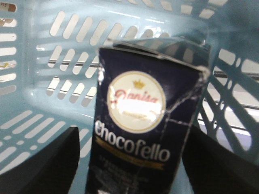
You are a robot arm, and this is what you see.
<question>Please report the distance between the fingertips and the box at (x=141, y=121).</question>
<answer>About 4.4 cm from the box at (x=141, y=121).</answer>
